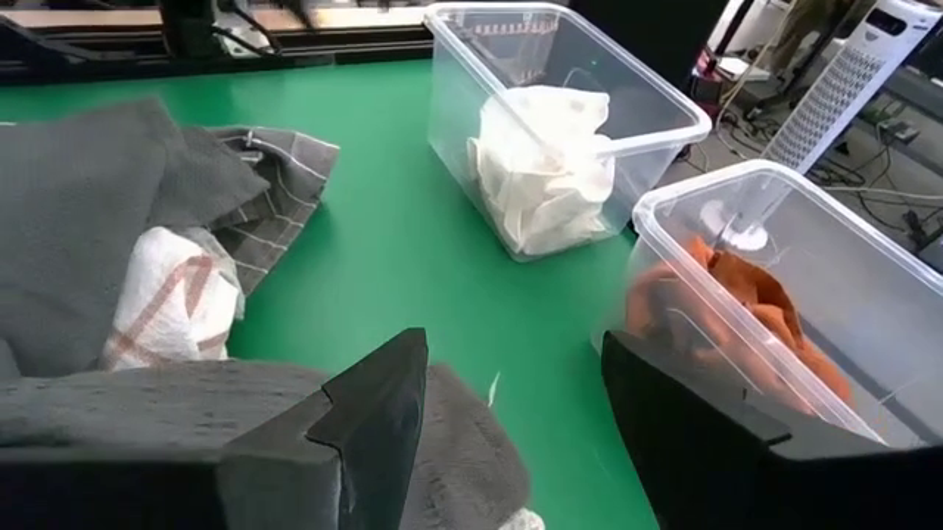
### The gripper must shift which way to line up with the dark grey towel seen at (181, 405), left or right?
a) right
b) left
b)

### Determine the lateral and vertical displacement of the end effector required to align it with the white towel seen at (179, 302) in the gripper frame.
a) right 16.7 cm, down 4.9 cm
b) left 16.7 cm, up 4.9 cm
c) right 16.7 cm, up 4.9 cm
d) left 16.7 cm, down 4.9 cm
d)

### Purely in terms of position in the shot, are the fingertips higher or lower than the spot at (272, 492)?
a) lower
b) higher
b)

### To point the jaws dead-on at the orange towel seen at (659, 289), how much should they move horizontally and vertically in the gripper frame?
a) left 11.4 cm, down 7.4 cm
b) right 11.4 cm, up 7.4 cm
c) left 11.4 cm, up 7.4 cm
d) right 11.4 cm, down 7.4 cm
d)

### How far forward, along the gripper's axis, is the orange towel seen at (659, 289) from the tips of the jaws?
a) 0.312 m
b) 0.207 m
b)

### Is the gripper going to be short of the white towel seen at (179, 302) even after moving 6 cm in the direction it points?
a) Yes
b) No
a)

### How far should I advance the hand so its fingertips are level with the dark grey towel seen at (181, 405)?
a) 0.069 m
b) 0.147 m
a)

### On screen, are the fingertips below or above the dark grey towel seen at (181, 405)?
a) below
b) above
b)

